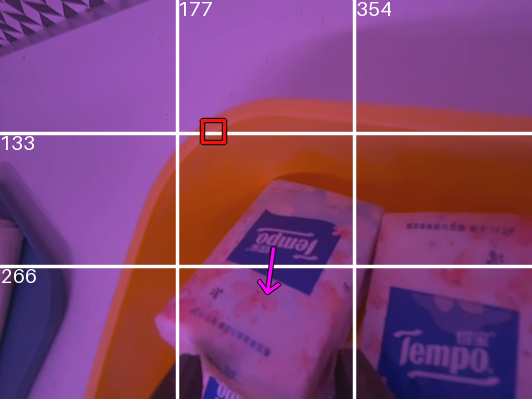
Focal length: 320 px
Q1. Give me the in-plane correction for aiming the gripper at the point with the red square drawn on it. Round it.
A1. You'd go 0.01m left and 0.05m up.

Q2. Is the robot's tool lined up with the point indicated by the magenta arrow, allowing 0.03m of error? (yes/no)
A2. yes

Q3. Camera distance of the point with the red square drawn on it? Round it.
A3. It's 0.10m away.

